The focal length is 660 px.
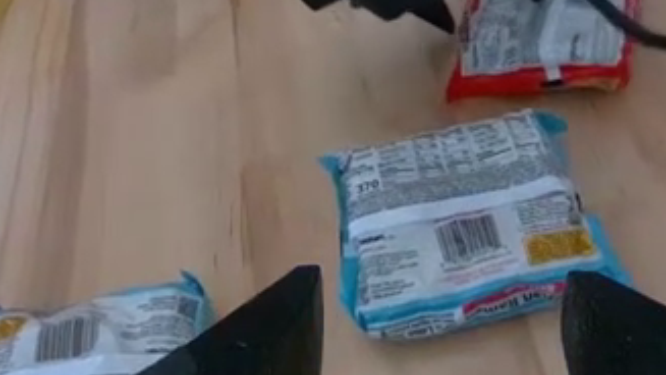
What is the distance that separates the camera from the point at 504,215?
32.6 centimetres

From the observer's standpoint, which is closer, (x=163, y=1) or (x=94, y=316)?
(x=94, y=316)

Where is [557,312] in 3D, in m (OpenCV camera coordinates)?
(0.114, 0.064, 0.325)

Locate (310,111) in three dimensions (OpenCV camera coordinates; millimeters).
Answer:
(-14, -51, 448)

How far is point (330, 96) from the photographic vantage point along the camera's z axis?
45.1 centimetres

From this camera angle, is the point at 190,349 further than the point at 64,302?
No

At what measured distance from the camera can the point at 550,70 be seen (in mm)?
375

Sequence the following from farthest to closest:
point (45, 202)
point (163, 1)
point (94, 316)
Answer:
point (163, 1) > point (45, 202) > point (94, 316)

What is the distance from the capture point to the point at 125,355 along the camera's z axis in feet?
1.083

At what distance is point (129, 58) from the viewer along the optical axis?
0.528 m

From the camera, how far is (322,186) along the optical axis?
40.7 centimetres

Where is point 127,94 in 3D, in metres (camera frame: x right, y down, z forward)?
(-0.150, -0.068, 0.501)

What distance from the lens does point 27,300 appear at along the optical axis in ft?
1.347

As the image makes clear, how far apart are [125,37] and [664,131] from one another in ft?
1.345

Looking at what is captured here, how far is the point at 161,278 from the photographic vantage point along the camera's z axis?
39.7 centimetres

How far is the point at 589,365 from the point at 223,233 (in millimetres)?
330

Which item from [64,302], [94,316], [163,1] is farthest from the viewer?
[163,1]

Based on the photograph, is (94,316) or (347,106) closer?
(94,316)

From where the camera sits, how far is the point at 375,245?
33.0 centimetres

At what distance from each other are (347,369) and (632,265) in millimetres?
157

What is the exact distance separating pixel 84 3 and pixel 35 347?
0.348 meters

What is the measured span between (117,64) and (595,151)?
0.361m

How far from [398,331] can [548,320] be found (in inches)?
3.05
